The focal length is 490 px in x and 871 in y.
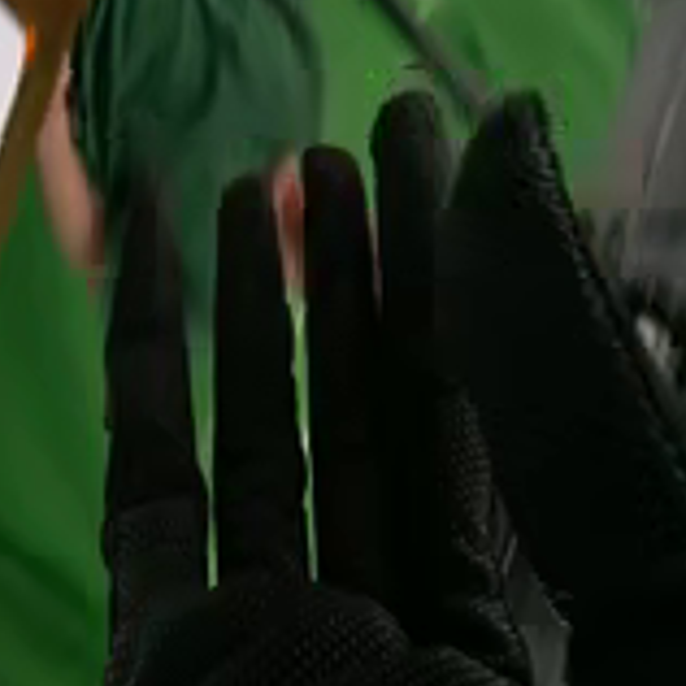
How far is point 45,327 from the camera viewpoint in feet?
3.679

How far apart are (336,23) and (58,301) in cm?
80.2

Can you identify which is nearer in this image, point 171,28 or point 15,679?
point 171,28

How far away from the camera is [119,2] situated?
0.771 metres

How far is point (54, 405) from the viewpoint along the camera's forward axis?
3.777ft

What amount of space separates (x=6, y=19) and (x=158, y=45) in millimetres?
583

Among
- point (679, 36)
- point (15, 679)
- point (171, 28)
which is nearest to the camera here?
point (171, 28)

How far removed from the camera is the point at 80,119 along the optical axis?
2.560ft

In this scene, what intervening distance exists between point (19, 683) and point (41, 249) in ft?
2.103

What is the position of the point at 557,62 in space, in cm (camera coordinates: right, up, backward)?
(63.4, 46.9, -151.3)

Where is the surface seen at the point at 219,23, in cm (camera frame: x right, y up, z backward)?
(-22.3, 32.2, -86.2)

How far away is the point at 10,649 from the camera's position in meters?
1.190

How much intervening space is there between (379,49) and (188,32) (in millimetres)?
640

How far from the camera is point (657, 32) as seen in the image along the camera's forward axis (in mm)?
3467

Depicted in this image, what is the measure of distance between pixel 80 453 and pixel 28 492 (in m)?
0.139

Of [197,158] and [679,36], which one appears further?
[679,36]

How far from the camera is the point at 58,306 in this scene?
3.693ft

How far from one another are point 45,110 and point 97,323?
2.964 feet

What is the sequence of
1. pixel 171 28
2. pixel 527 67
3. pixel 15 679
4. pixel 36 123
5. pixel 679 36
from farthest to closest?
1. pixel 679 36
2. pixel 527 67
3. pixel 15 679
4. pixel 171 28
5. pixel 36 123

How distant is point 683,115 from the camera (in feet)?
11.159

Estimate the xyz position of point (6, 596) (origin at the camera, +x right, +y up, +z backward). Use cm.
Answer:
(-86.8, -36.9, -118.4)

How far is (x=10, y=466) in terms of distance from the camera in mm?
1143
